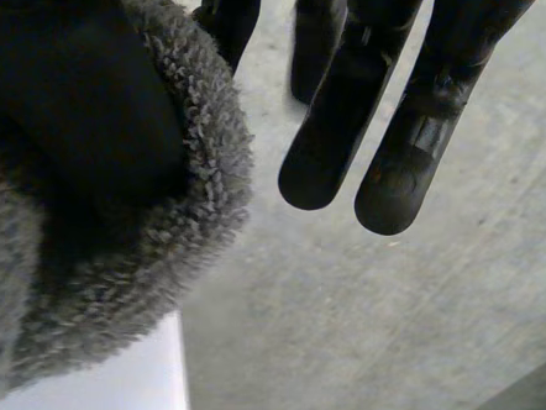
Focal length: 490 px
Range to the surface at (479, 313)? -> Approximately 0.827 m
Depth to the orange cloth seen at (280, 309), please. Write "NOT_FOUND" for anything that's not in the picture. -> NOT_FOUND
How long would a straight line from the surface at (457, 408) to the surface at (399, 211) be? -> Approximately 0.979 m
